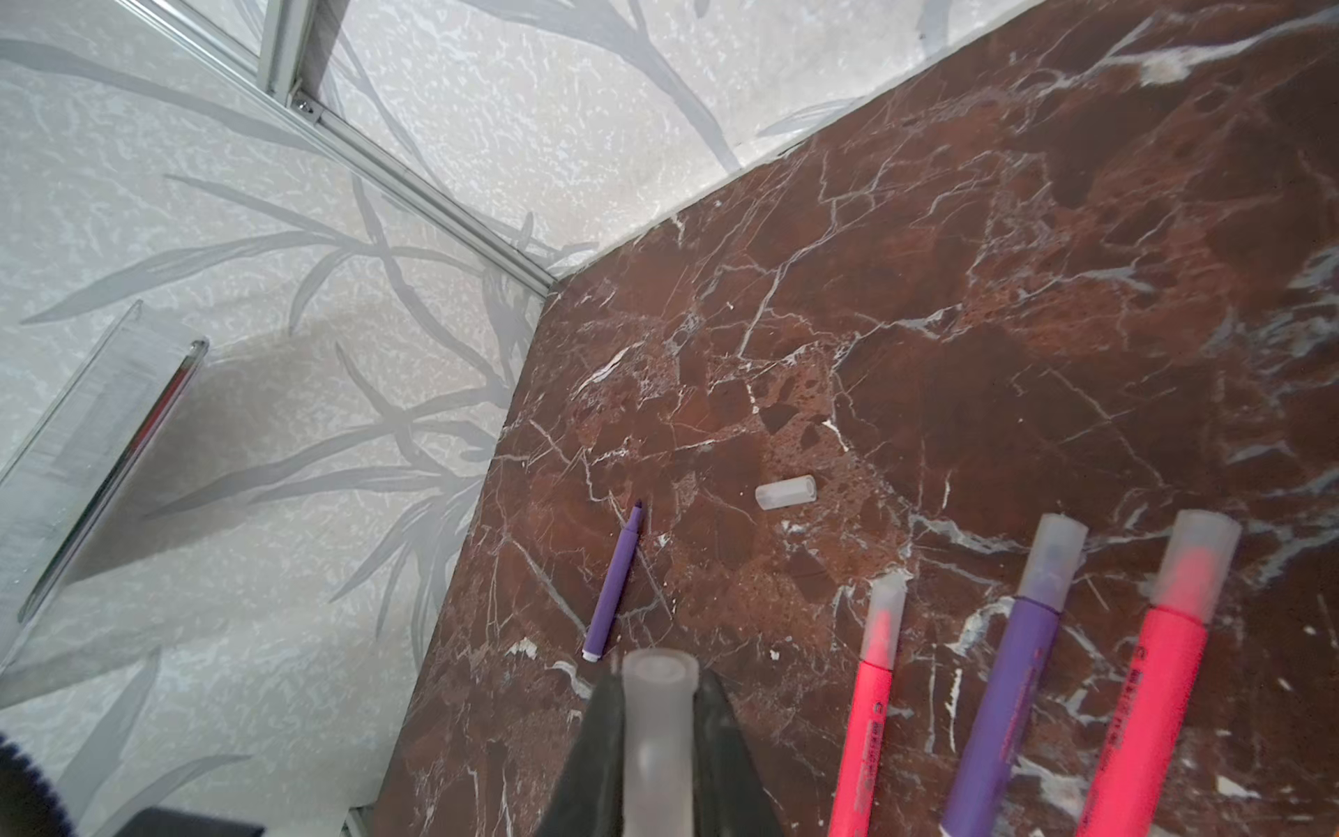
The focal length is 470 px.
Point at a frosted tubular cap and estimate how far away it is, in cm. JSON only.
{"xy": [788, 492], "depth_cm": 30.7}
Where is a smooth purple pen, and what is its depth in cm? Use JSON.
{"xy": [597, 635], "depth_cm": 37.4}
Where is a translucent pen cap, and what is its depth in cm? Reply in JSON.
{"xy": [890, 588], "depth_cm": 24.3}
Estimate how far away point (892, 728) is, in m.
0.225
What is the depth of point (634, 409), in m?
0.471
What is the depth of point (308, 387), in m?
0.587
